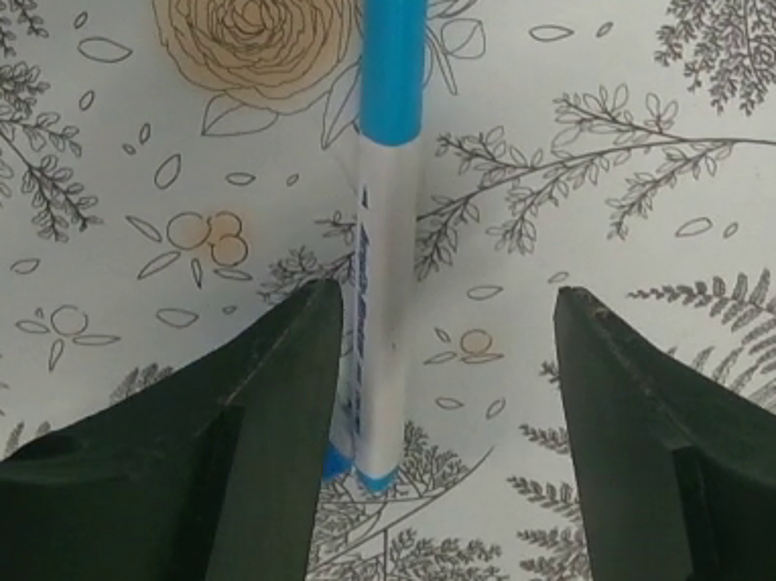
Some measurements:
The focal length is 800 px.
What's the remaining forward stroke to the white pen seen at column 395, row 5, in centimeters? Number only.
4.3
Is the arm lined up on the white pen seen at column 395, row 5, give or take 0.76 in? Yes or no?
No
